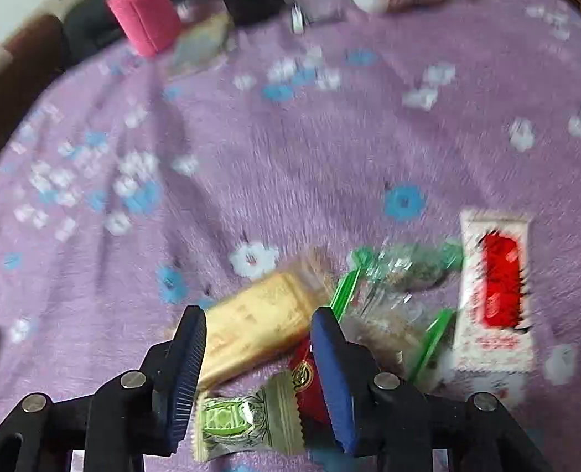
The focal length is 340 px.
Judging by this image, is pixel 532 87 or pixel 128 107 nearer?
pixel 532 87

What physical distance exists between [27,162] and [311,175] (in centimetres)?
40.4

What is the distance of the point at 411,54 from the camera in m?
0.231

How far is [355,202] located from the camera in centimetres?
17.8

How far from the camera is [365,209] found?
17.4cm

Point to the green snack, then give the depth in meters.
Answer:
(248,420), 0.118 meters

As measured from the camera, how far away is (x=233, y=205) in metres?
0.201

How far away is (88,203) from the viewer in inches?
9.69

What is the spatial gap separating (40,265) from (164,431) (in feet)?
0.804

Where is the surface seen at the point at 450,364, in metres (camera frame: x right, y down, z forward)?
(0.067, 0.053, 0.123)

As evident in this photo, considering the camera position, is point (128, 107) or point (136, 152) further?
point (128, 107)

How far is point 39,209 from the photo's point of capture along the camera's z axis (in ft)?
0.908

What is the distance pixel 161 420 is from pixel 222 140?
0.205 meters

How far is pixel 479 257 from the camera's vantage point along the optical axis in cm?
13.2

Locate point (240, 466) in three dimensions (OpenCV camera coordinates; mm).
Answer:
(-19, 100, 123)

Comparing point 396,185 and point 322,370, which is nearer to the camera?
point 322,370

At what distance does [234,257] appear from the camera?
0.597 ft

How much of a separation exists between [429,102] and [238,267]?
0.160 m
